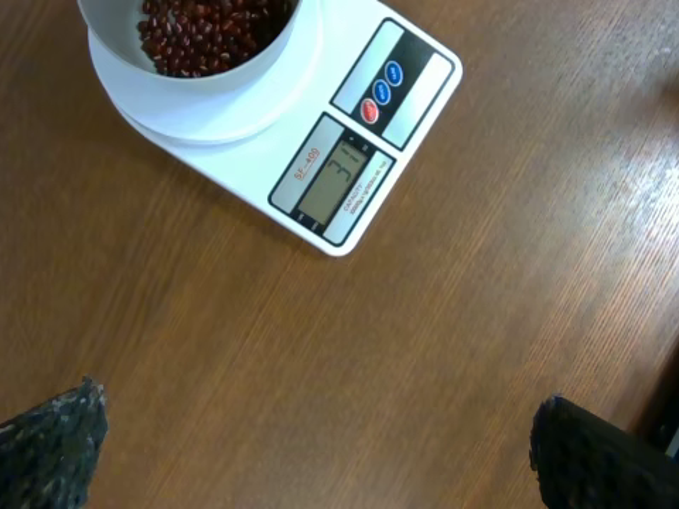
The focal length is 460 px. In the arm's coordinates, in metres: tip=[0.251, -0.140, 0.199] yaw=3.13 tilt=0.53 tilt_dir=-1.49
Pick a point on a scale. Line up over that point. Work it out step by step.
Scale: pixel (304, 140)
Going straight down, the gripper lands at: (340, 328)
Offset right in the picture ≈ -0.024 m
Offset up in the picture ≈ 0.119 m
Picture right, in the arm's axes = (cos(yaw), sin(yaw)) = (cos(3.13), sin(3.13)) = (-1.000, 0.012)
Picture up, in the arm's axes = (-sin(yaw), cos(yaw)) = (-0.012, -1.000)
Move = offset right · picture right + offset up · picture up = -0.024 · (-1.000, 0.012) + 0.119 · (-0.012, -1.000) = (0.023, -0.119) m
Target = tip + move = (0.251, -0.140) + (0.023, -0.119) = (0.274, -0.259) m
Distance to move = √(0.023² + (-0.119)²) = 0.121 m
Lined up before the move (within 0.02 m)? 0.121 ≥ 0.02, so no
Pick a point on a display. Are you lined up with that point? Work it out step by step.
Display: pixel (345, 163)
Going straight down, the gripper lands at: (340, 328)
Offset right in the picture ≈ 0.002 m
Offset up in the picture ≈ 0.106 m
Picture right, in the arm's axes = (cos(yaw), sin(yaw)) = (cos(3.13), sin(3.13)) = (-1.000, 0.012)
Picture up, in the arm's axes = (-sin(yaw), cos(yaw)) = (-0.012, -1.000)
Move = offset right · picture right + offset up · picture up = 0.002 · (-1.000, 0.012) + 0.106 · (-0.012, -1.000) = (-0.003, -0.106) m
Target = tip + move = (0.251, -0.140) + (-0.003, -0.106) = (0.248, -0.246) m
Distance to move = √((-0.003)² + (-0.106)²) = 0.106 m
Lined up (within 0.02 m)? 0.106 ≥ 0.02, so no
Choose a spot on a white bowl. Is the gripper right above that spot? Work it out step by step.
White bowl: pixel (113, 34)
Going straight down, the gripper lands at: (340, 328)
Offset right in the picture ≈ -0.126 m
Offset up in the picture ≈ 0.165 m
Picture right, in the arm's axes = (cos(yaw), sin(yaw)) = (cos(3.13), sin(3.13)) = (-1.000, 0.012)
Picture up, in the arm's axes = (-sin(yaw), cos(yaw)) = (-0.012, -1.000)
Move = offset right · picture right + offset up · picture up = -0.126 · (-1.000, 0.012) + 0.165 · (-0.012, -1.000) = (0.124, -0.167) m
Target = tip + move = (0.251, -0.140) + (0.124, -0.167) = (0.375, -0.307) m
Distance to move = √(0.124² + (-0.167)²) = 0.208 m
Lined up (within 0.02 m)? 0.208 ≥ 0.02, so no
